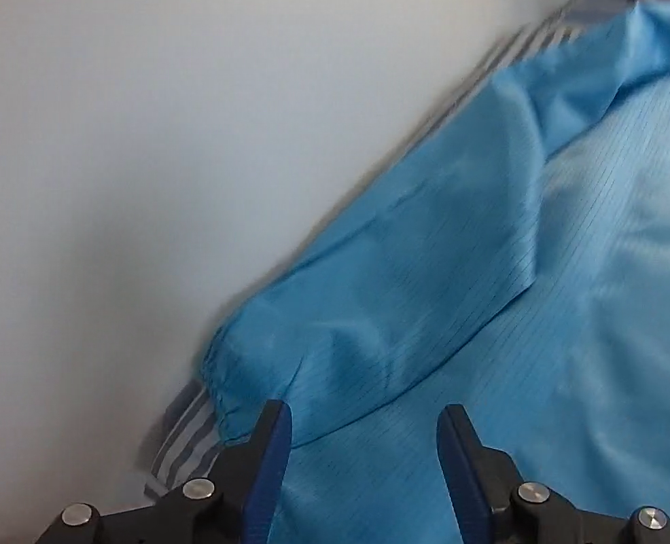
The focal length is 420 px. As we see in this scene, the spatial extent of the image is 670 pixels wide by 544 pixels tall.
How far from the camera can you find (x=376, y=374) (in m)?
0.250

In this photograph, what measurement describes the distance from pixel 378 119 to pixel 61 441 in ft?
1.438

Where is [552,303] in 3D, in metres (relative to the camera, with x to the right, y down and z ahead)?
(0.137, 0.018, 0.237)

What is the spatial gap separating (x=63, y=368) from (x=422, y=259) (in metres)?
0.299

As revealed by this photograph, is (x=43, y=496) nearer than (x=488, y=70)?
Yes

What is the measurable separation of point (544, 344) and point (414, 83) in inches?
12.68

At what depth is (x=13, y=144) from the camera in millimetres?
219

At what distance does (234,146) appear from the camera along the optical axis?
33.0cm

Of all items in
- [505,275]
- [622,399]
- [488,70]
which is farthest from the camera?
[488,70]

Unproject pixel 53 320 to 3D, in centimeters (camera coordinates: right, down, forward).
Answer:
(-22.2, 3.5, 27.2)

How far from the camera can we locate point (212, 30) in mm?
283

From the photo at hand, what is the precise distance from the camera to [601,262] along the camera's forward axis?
239 millimetres

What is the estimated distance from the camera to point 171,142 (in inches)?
11.65

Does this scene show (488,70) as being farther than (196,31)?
Yes

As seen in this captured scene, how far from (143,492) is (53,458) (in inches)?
4.25

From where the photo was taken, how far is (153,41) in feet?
0.848

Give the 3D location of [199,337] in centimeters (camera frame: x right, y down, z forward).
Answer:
(-12.3, 5.8, 36.1)

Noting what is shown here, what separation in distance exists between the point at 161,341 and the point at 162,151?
0.524 ft

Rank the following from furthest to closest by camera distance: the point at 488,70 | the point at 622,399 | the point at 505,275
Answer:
the point at 488,70, the point at 505,275, the point at 622,399

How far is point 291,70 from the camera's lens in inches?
13.24

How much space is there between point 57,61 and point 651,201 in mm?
443

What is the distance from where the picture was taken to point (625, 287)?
22.1 centimetres
